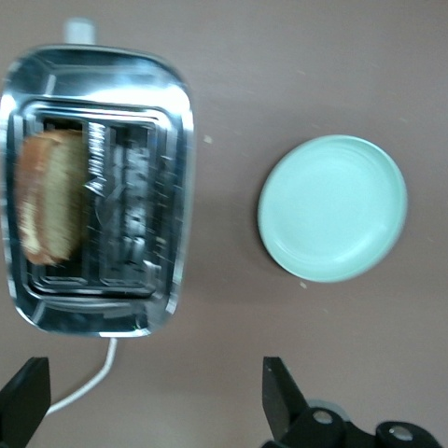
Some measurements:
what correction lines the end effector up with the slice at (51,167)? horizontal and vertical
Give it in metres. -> 0.085 to the left, 0.097 up
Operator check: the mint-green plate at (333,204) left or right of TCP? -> right
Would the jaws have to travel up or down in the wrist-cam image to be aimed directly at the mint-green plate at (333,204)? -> up
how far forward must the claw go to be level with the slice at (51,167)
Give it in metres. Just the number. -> 0.110
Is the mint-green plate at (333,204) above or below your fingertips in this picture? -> above
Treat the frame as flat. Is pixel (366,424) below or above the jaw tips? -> below
